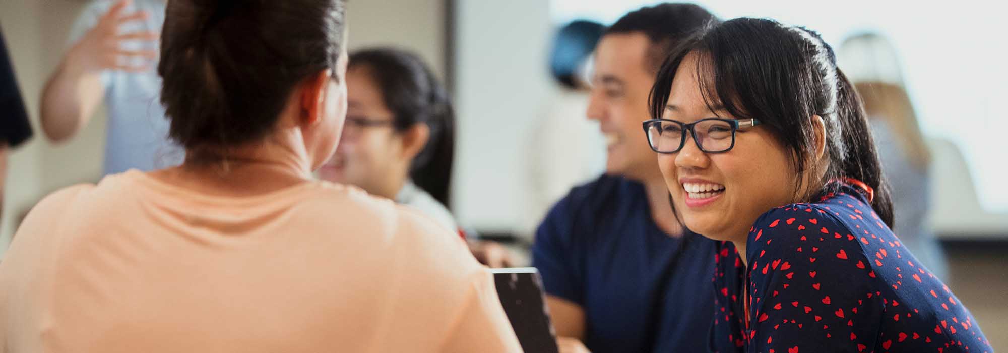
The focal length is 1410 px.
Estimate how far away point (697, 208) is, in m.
1.62
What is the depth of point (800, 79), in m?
1.55
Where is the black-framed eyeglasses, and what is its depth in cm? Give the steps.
Location: (698, 131)
Opposite edges: (647, 136), (759, 123)
Apparent span = sqrt((759 - 647)^2 + (136 - 123)^2) = 113 px
Actual span ≈ 12.8 cm
Depth = focal length * actual span / apparent span = 1410 * 12.8 / 113 = 159.7 cm
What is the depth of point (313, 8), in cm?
143.8
